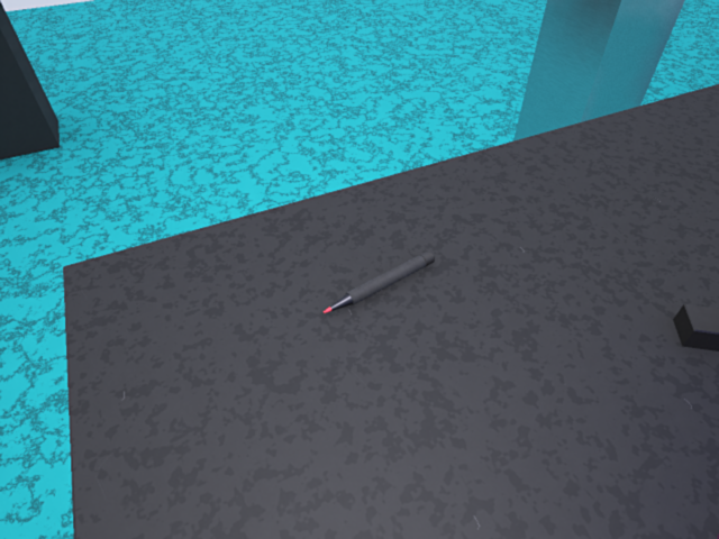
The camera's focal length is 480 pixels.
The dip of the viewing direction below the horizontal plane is 44 degrees.
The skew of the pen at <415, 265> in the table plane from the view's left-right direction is 35 degrees.
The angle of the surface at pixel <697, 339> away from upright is 0 degrees.
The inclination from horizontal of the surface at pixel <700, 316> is 0 degrees.
